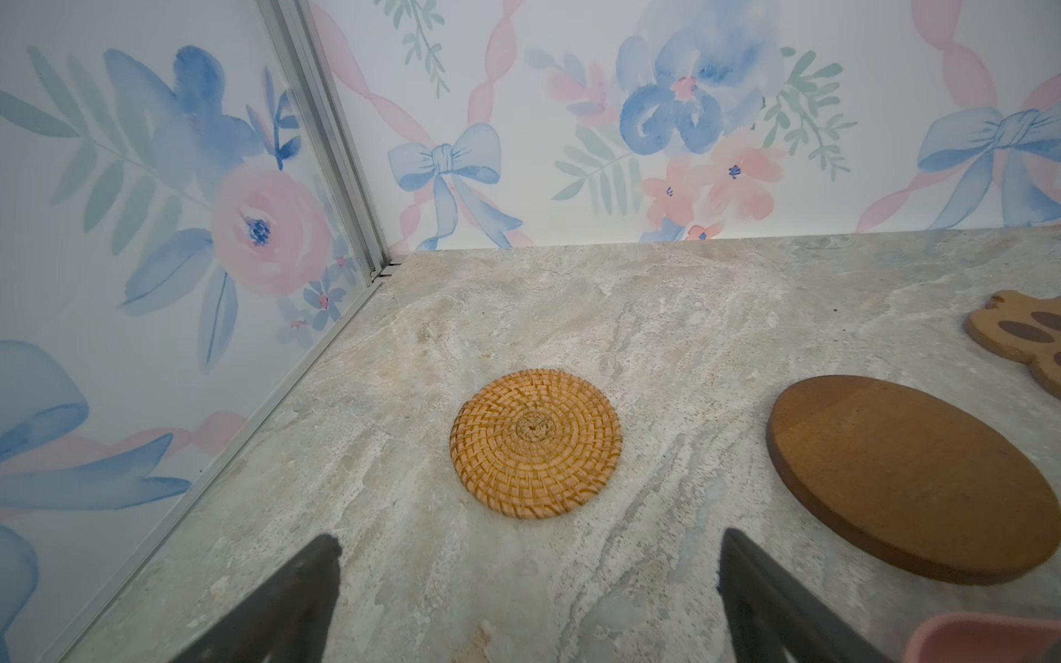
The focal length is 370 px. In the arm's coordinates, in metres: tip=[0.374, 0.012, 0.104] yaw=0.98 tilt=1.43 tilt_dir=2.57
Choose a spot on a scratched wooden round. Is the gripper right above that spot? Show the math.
Scratched wooden round: at (901, 471)
Going straight down, the gripper lands: below the image
Error right in the image: about 0.181 m
Error up in the image: about 0.066 m
Image right, in the arm's axes = (cos(yaw), sin(yaw)) = (cos(0.98), sin(0.98)) = (0.557, 0.830)
Image up, in the arm's axes = (-sin(yaw), cos(yaw)) = (-0.830, 0.557)
Move = error right * image right + error up * image up = 0.181 * (0.557, 0.830) + 0.066 * (-0.830, 0.557) = (0.046, 0.187) m
Target = tip + move = (0.374, 0.012) + (0.046, 0.187) = (0.420, 0.199) m
Length of the move = sqrt(0.046^2 + 0.187^2) = 0.193 m
Lined up (within 0.02 m)? 0.193 >= 0.02, so no
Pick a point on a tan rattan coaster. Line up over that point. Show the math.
Tan rattan coaster: at (536, 438)
Going straight down, the gripper lands: below the image
Error right in the image: about 0.000 m
Error up in the image: about 0.110 m
Image right, in the arm's axes = (cos(yaw), sin(yaw)) = (cos(0.98), sin(0.98)) = (0.557, 0.830)
Image up, in the arm's axes = (-sin(yaw), cos(yaw)) = (-0.830, 0.557)
Move = error right * image right + error up * image up = 0.000 * (0.557, 0.830) + 0.110 * (-0.830, 0.557) = (-0.091, 0.061) m
Target = tip + move = (0.374, 0.012) + (-0.091, 0.061) = (0.283, 0.073) m
Length of the move = sqrt((-0.091)^2 + 0.061^2) = 0.110 m
Already lined up (within 0.02 m)? 0.110 >= 0.02, so no
